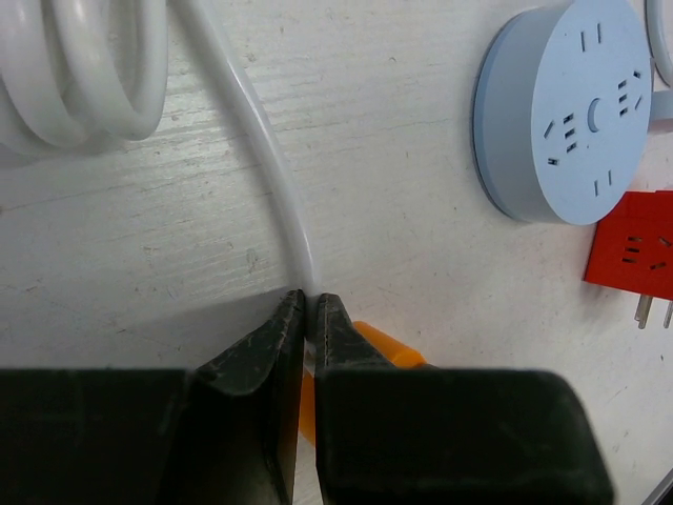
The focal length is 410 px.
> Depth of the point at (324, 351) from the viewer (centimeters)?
9.0 cm
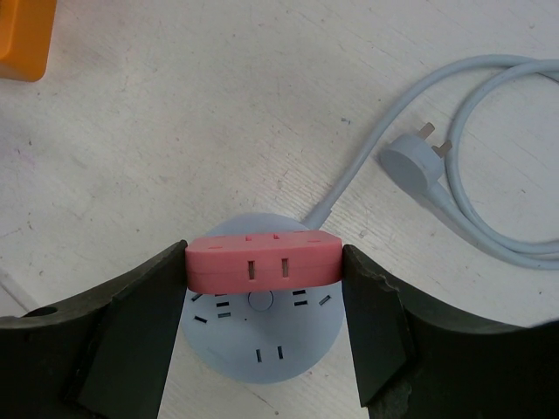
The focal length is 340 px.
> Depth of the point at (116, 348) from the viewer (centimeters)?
8.2 cm
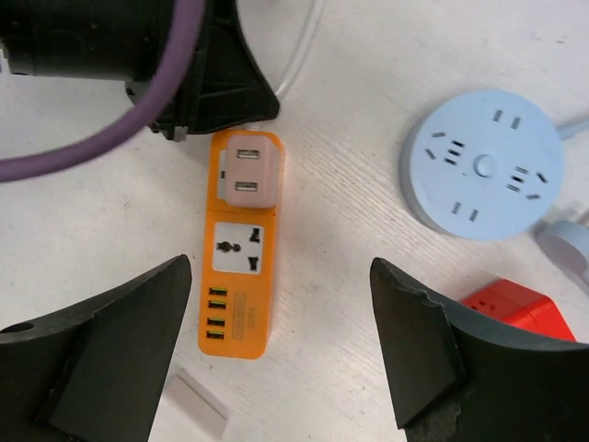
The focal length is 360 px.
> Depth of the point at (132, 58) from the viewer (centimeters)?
16.3 cm
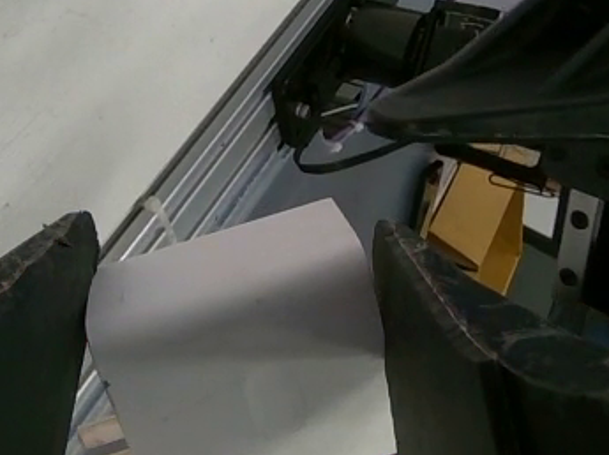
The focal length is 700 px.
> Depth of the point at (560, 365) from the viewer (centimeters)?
7.4 cm
